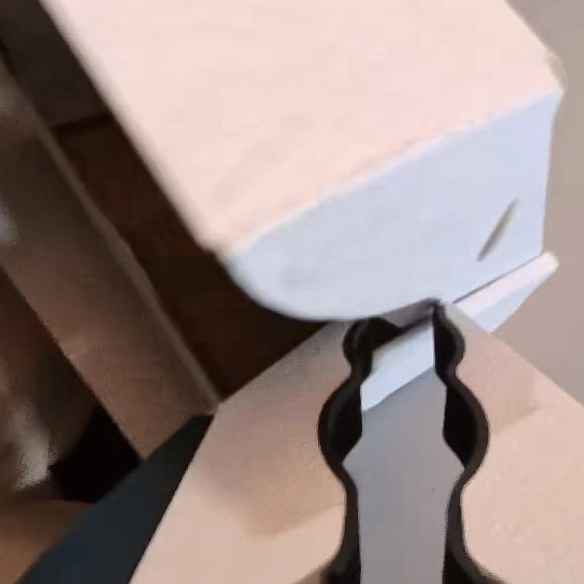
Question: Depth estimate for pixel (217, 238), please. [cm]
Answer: It's 7.2 centimetres away.

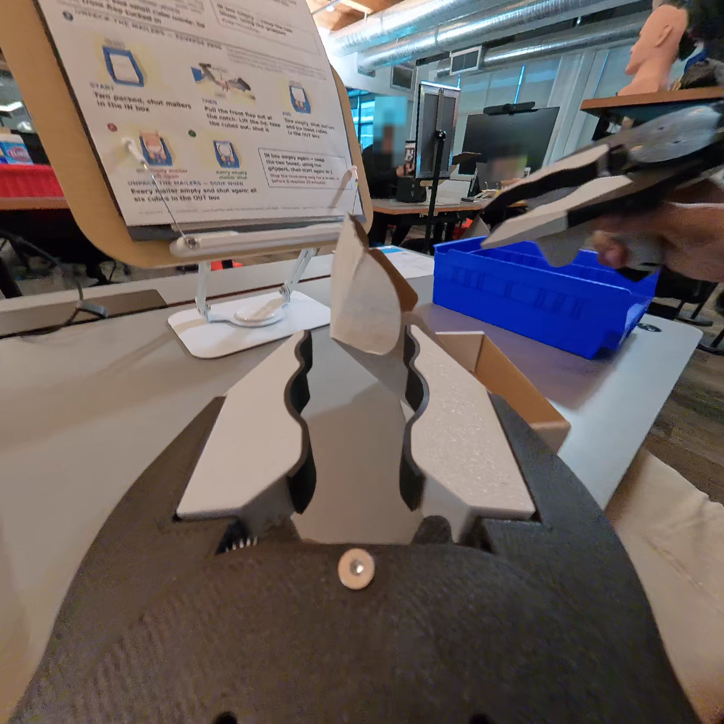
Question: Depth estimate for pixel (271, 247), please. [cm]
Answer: It's 35.6 centimetres away.

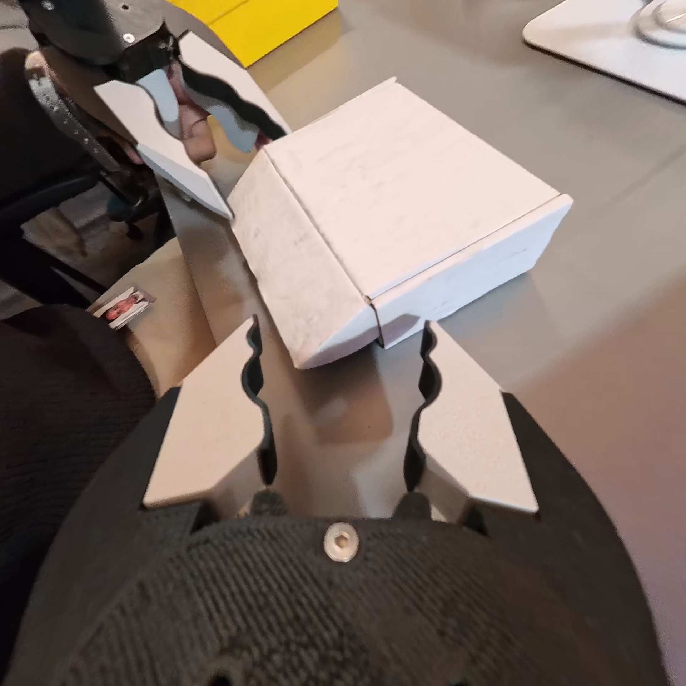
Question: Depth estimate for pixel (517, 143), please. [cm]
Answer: It's 22.7 centimetres away.

